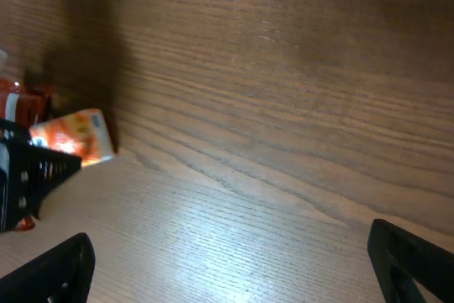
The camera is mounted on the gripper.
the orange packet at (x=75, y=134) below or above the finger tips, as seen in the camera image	above
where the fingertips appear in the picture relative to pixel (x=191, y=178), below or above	below
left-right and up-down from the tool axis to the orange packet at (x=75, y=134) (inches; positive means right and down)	[-6, 1]
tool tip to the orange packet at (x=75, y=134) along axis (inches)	7
